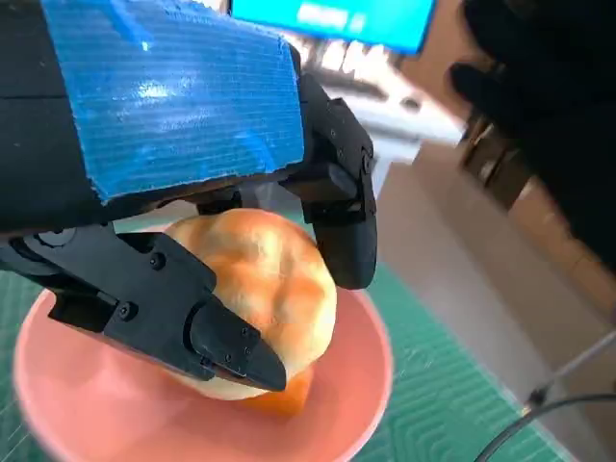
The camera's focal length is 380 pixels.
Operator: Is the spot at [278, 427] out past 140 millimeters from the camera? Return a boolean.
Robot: True
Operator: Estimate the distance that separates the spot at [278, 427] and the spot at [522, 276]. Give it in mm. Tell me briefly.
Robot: The distance is about 2320 millimeters.
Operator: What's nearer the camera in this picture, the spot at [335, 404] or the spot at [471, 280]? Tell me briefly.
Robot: Closer: the spot at [335, 404]
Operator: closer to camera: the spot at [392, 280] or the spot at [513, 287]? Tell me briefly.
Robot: Looks like the spot at [392, 280].
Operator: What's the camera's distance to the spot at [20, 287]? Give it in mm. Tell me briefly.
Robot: 321 millimeters, roughly.
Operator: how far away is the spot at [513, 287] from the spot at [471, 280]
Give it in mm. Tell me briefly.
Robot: I'd say 262 millimeters.
